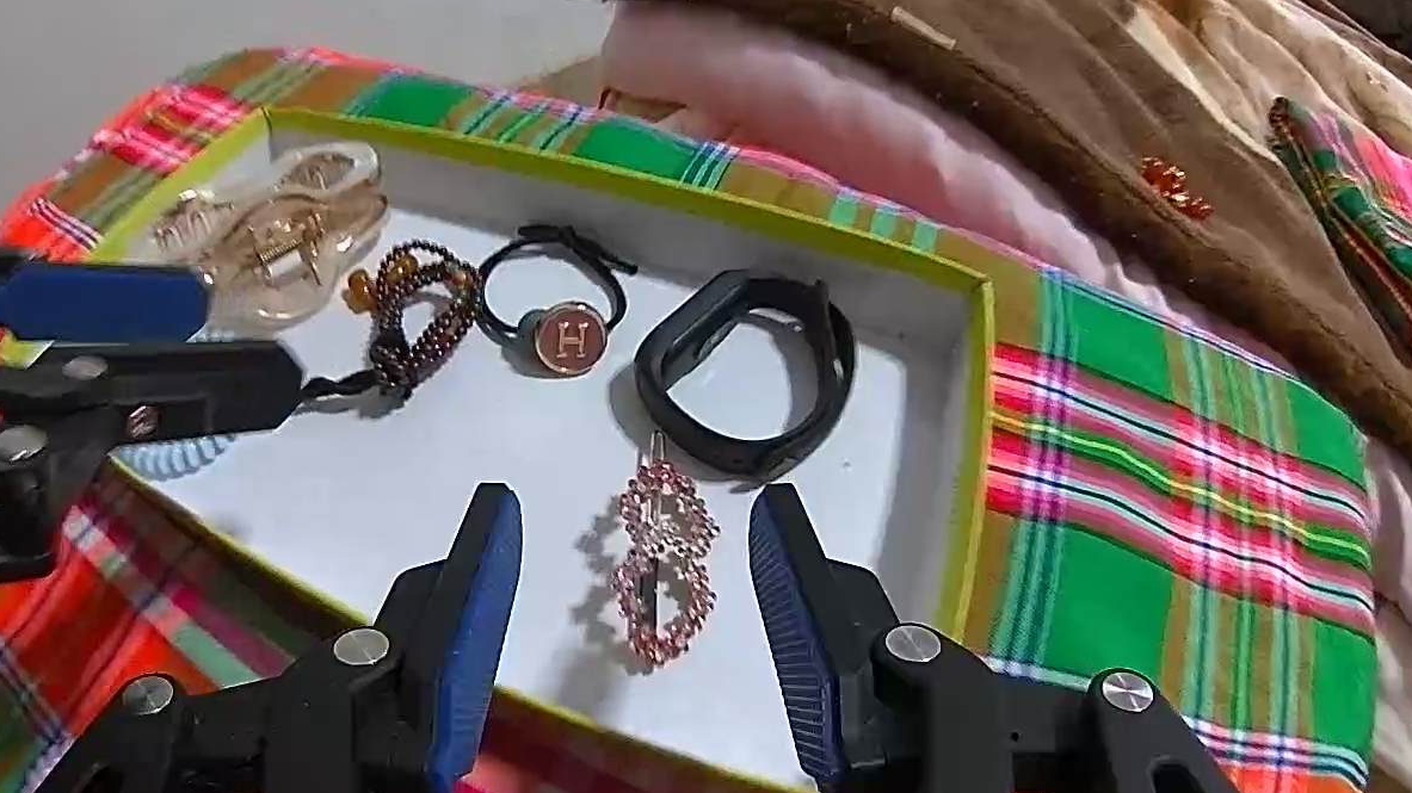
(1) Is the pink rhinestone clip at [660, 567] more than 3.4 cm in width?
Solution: No
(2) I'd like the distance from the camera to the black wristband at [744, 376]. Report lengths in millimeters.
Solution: From where the picture was taken, the black wristband at [744, 376] is about 212 mm away.
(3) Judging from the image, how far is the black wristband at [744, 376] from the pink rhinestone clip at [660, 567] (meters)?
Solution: The real-world distance between the black wristband at [744, 376] and the pink rhinestone clip at [660, 567] is approximately 0.066 m.
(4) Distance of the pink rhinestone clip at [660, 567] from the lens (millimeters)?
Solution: The pink rhinestone clip at [660, 567] has a depth from the camera of 170 mm.
